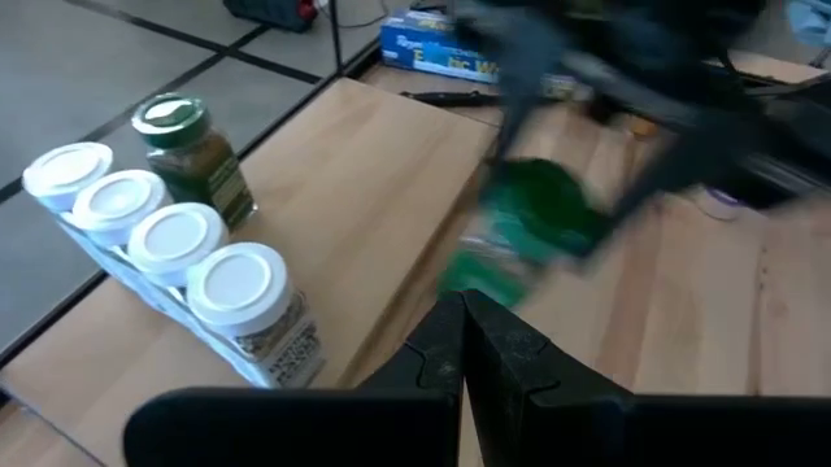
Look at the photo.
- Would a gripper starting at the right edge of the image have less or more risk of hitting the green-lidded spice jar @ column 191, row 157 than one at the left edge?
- less
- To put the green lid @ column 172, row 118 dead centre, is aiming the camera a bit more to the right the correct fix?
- no
